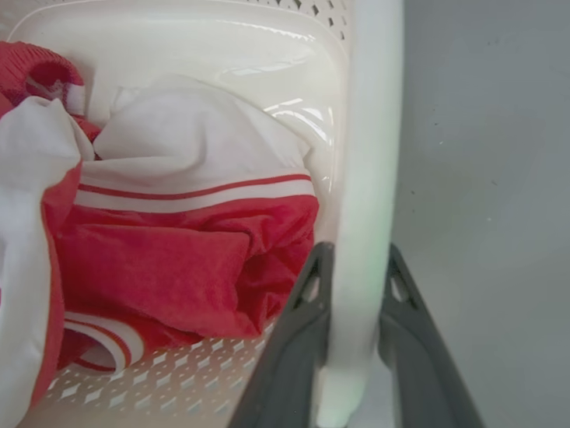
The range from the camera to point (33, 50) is 25.7 centimeters.
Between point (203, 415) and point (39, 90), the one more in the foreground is point (203, 415).
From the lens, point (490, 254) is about 23.1 centimeters away.
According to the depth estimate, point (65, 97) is 27.1 centimeters from the camera.
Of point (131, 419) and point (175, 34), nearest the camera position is point (131, 419).
